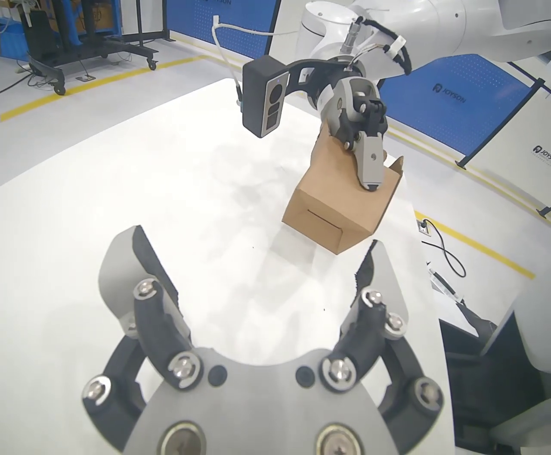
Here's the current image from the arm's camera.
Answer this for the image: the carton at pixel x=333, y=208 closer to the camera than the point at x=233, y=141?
yes
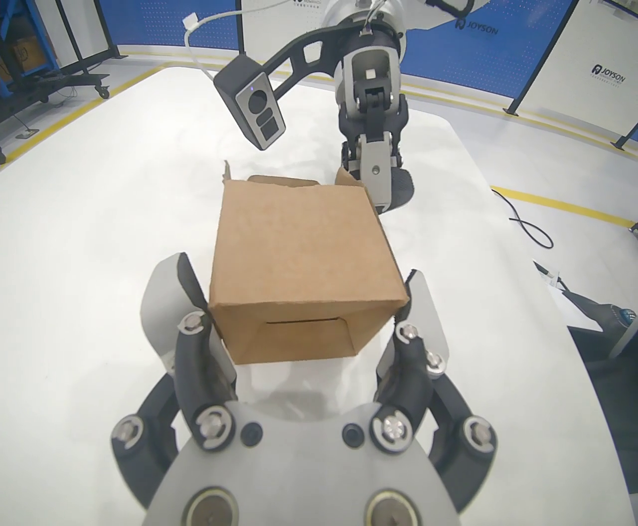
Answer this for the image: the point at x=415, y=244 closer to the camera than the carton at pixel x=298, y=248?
no
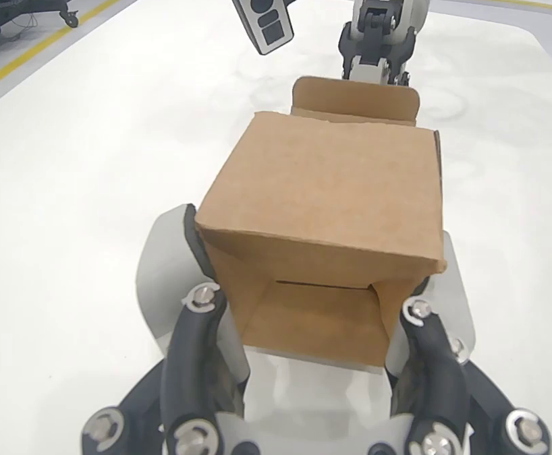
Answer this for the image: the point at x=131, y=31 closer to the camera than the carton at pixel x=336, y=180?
no
